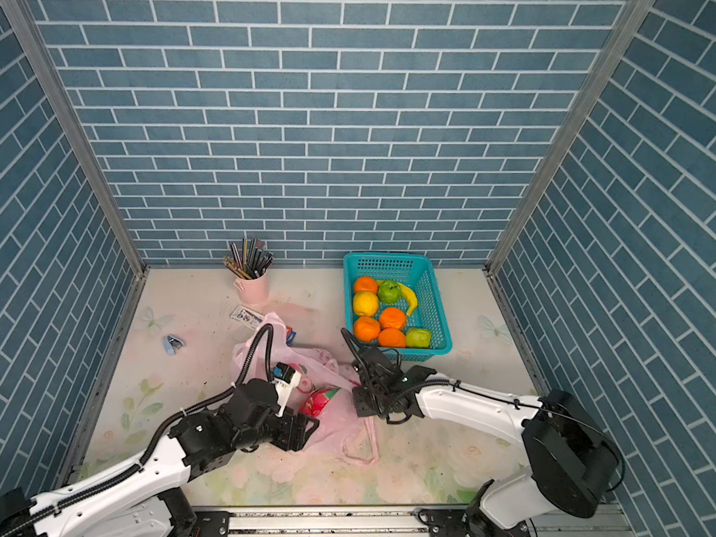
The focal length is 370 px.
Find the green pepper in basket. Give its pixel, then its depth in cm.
(390, 290), 109.7 cm
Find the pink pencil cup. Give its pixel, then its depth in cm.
(252, 292), 108.1 cm
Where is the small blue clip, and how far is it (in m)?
(171, 342), 1.023 m
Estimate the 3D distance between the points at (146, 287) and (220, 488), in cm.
67.1
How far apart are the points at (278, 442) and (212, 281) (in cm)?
67.8
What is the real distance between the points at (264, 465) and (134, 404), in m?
0.36
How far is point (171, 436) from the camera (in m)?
0.54
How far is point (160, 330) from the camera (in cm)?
107.6
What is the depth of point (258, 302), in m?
1.14
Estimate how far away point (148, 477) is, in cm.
49.1
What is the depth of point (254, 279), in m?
1.04
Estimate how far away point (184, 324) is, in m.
1.09
